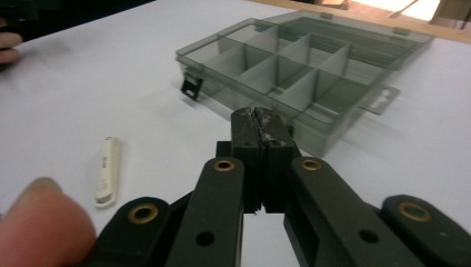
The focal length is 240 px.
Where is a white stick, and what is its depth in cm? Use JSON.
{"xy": [107, 169], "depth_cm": 19.9}
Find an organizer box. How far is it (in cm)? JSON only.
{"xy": [310, 71], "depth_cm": 22.0}
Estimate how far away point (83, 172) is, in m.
0.215
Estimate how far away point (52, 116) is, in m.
0.283
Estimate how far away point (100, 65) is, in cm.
36.7
